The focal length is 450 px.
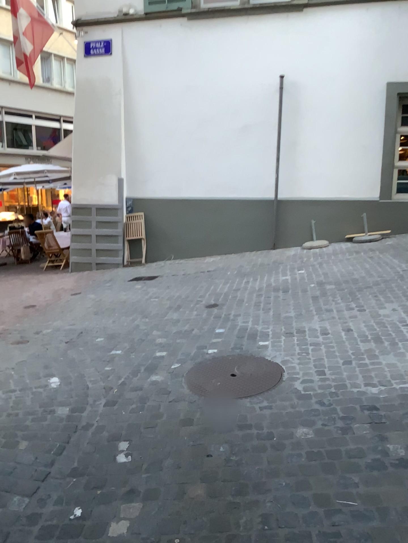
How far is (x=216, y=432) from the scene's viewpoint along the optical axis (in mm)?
2475

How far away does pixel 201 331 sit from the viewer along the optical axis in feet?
13.8

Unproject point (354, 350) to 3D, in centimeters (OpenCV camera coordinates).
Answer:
(113, 63, 336)

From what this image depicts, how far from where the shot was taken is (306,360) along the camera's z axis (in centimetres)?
329

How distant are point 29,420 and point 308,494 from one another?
1.67 meters

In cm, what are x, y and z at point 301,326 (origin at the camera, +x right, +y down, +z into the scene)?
(87, 54, 399)

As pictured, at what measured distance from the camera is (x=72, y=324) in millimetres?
4812

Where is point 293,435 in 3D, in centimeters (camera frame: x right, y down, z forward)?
(48, 89, 239)

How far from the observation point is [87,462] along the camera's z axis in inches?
90.9

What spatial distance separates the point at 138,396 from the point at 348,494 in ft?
4.93

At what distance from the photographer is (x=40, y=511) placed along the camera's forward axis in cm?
200

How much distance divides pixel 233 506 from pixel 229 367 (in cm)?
147

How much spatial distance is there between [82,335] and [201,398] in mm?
1909

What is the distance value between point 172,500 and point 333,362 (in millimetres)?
1641

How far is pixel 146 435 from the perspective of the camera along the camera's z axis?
8.27 feet

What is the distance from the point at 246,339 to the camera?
3.87m

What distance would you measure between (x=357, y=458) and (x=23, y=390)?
2.18 meters

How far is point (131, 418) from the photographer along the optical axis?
2717 mm
